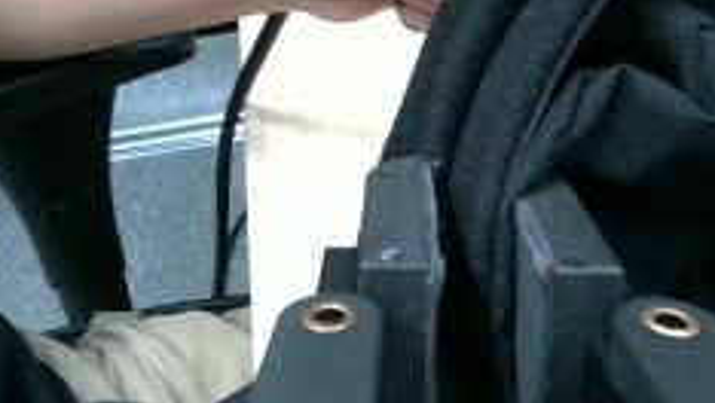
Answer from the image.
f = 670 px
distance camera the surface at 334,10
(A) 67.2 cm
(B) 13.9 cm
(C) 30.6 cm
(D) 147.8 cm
(C)
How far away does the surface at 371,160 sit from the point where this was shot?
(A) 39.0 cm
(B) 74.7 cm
(A)
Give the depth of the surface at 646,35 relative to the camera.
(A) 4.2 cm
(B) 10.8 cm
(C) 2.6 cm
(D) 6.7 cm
(B)
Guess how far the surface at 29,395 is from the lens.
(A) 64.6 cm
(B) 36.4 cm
(B)
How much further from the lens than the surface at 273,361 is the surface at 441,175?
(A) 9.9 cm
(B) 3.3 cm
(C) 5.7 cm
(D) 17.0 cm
(B)
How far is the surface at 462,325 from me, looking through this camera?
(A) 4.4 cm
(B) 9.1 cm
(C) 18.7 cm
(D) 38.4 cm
(B)
